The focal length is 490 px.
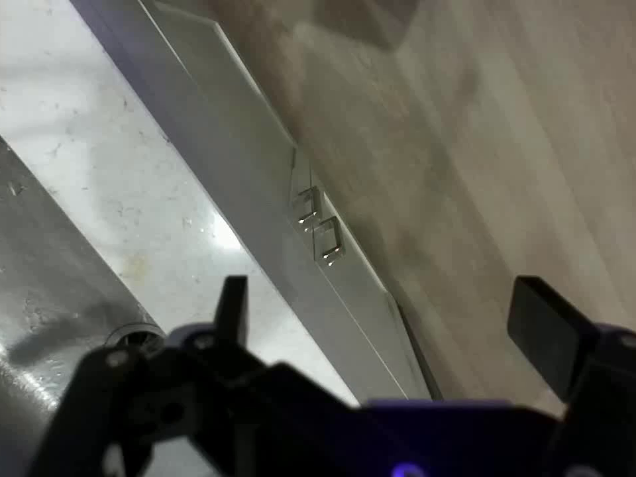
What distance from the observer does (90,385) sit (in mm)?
95

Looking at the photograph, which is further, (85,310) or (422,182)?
(422,182)

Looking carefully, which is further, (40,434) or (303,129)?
(303,129)

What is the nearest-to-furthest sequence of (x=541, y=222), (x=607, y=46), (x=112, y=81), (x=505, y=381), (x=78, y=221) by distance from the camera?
(x=112, y=81), (x=78, y=221), (x=607, y=46), (x=541, y=222), (x=505, y=381)

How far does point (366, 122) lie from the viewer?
1205mm

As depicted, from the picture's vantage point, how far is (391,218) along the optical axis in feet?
4.273

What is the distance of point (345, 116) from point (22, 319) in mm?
840

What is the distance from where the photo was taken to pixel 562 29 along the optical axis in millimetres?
1098

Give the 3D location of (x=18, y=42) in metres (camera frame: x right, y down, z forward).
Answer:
(-0.193, -0.126, 0.301)

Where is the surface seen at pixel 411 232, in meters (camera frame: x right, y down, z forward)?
(0.248, -0.017, 1.316)

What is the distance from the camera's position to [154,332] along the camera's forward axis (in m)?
0.661

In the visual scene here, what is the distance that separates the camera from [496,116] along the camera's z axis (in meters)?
1.179

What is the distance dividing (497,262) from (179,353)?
1.328 meters

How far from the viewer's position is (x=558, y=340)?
13.7 cm

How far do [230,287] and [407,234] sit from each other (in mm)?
1203

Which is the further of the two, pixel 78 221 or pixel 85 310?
pixel 85 310

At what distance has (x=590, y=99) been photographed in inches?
45.47

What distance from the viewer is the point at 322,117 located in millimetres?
1206

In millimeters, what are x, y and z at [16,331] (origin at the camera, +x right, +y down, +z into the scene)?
(-417, 129, 647)

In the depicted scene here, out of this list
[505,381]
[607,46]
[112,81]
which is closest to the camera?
[112,81]

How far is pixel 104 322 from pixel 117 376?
61.8 cm

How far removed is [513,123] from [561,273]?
0.432 metres

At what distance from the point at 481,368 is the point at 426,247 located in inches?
16.81
